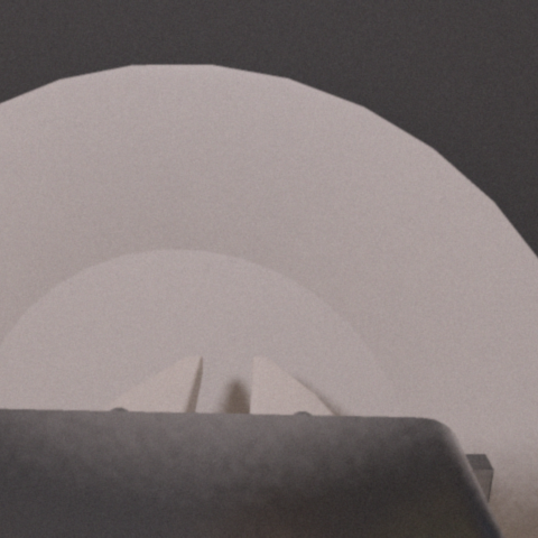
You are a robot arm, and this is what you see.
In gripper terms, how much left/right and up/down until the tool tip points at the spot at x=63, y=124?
Slide 49 mm to the left and 59 mm up.
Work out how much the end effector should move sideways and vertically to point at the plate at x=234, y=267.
Roughly 0 mm to the right and 16 mm up.
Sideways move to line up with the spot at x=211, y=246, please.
Best guess: 7 mm to the left.
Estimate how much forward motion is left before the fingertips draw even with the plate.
It's 33 mm.
